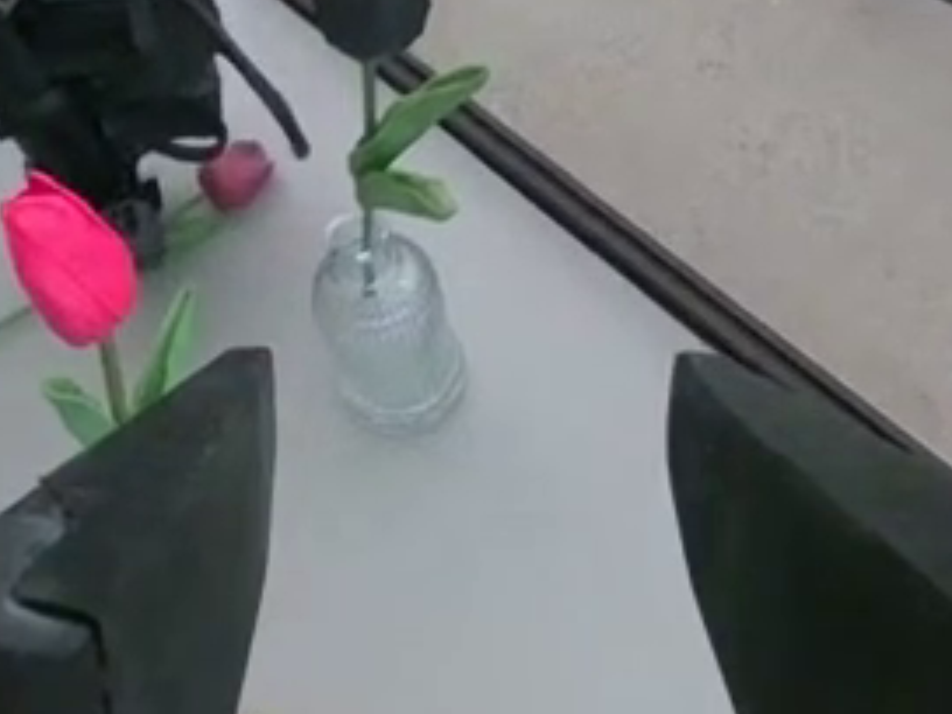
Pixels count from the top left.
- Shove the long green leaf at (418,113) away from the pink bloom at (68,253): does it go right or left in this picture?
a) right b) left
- a)
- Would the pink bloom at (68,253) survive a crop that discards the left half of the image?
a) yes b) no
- b)
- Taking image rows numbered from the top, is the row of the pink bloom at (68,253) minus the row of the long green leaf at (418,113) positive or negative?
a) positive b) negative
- a)
